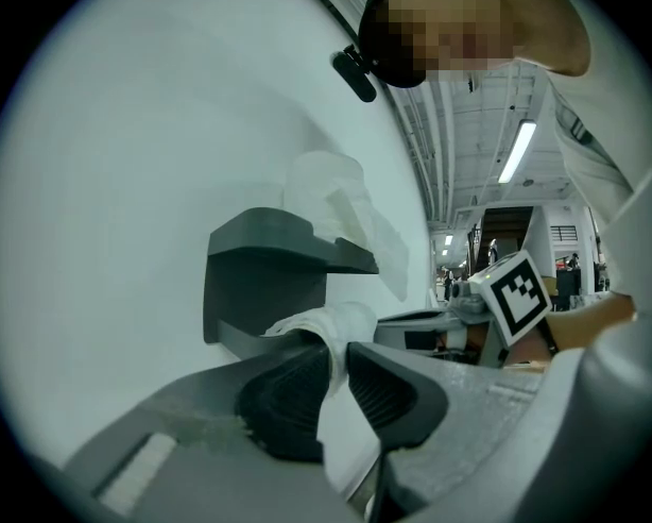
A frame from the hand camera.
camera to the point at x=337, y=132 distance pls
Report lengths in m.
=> 0.295 m
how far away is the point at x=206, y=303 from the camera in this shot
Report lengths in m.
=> 0.121 m
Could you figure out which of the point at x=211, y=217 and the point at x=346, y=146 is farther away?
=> the point at x=346, y=146
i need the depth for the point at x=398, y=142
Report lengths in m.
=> 1.017 m
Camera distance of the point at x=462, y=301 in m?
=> 0.141 m
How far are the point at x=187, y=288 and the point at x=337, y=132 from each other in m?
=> 0.384 m
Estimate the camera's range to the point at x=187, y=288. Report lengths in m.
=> 0.111 m
